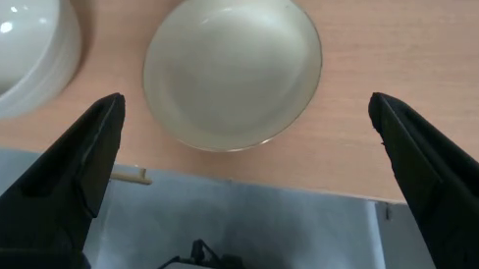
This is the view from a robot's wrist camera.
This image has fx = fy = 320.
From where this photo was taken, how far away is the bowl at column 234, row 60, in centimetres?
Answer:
25.5 centimetres
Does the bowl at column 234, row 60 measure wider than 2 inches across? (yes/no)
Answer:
yes
